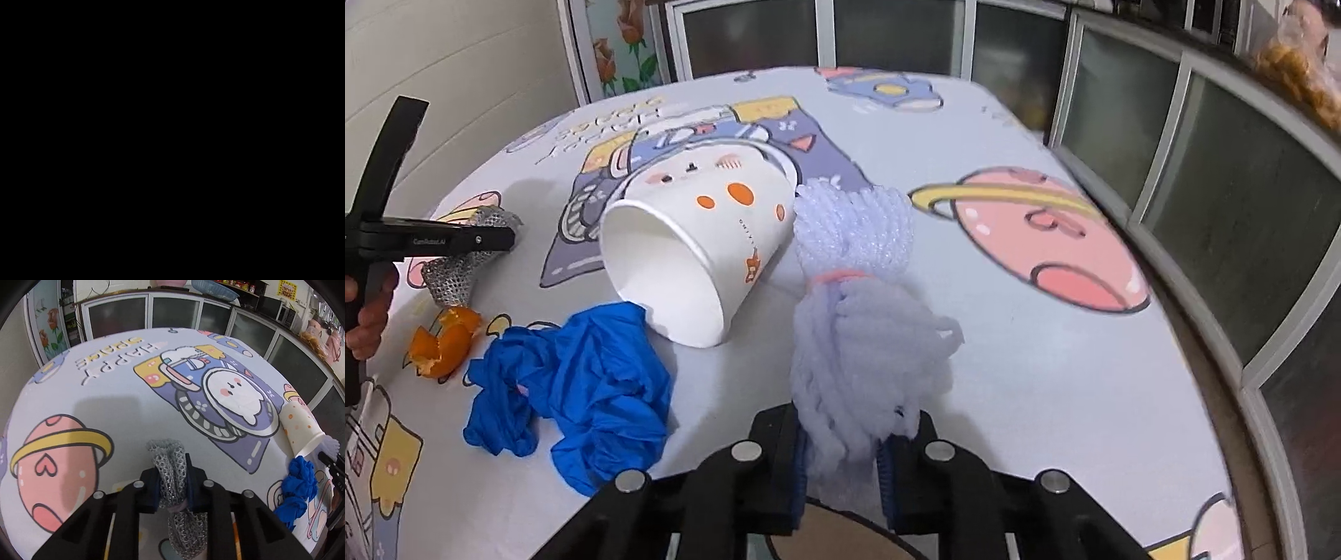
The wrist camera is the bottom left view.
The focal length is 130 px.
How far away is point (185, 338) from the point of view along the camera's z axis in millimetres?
309

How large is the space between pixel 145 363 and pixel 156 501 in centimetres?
22.0

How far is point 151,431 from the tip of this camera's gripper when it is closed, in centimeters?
4.2

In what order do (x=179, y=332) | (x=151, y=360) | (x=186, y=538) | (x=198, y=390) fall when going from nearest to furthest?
(x=186, y=538) < (x=198, y=390) < (x=151, y=360) < (x=179, y=332)

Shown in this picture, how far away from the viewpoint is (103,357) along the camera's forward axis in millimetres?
224

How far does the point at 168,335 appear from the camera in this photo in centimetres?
30.7

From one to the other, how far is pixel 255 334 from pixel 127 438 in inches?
54.69

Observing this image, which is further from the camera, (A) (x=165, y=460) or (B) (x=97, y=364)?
(B) (x=97, y=364)

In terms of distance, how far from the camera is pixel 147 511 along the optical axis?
2.55 inches

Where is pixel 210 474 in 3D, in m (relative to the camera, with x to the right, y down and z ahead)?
(0.040, 0.050, 0.129)

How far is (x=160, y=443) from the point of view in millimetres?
114

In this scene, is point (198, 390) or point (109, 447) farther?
point (198, 390)

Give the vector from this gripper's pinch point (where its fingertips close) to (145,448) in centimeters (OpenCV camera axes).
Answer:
(-2.9, -1.2, 0.6)

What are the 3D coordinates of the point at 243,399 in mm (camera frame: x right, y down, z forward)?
(123, -46, 202)

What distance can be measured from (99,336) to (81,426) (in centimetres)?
102.2

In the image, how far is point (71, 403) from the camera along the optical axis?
6.02 inches

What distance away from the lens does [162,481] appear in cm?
9.4

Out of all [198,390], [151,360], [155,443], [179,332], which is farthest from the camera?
[179,332]

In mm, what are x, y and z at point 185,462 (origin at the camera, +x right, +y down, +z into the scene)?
(10, 29, 103)

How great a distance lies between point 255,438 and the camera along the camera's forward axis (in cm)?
16.0

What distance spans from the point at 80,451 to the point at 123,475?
0.06 meters

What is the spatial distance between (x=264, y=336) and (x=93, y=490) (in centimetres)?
140.3

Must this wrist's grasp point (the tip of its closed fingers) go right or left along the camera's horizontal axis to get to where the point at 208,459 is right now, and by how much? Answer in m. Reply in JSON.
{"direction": "right", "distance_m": 0.040}

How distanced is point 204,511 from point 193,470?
3.4 cm

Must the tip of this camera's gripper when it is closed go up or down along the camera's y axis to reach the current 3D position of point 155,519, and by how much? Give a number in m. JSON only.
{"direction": "down", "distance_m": 0.050}

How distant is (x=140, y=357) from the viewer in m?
0.23

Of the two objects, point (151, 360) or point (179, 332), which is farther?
point (179, 332)
